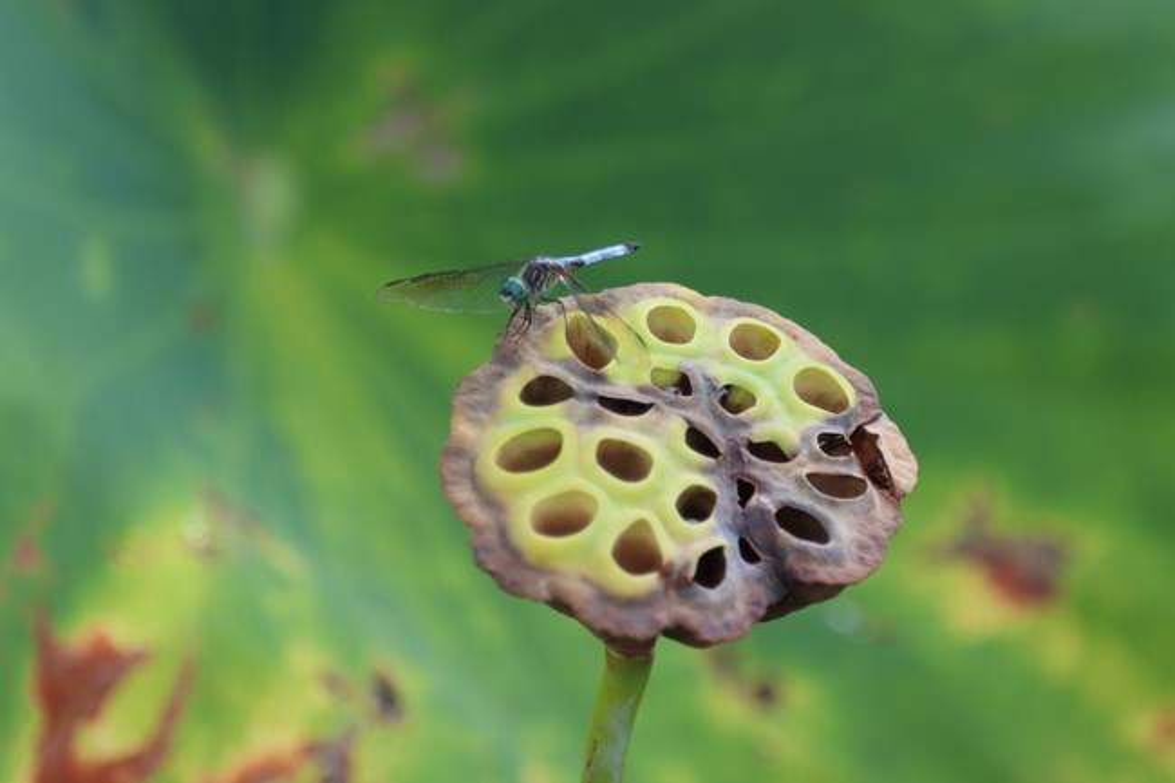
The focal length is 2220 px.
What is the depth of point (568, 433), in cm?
48.5
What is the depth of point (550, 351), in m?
0.498
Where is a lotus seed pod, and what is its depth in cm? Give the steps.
Location: (673, 465)
Opposite edges: (445, 451), (911, 483)
Apparent size = √((911 - 445)² + (483 - 451)²) = 467 px
Actual size ≈ 10.2 cm
Depth = focal length · actual size / apparent size = 2220 · 10.2 / 467 = 48.5 cm
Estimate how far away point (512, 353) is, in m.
0.494
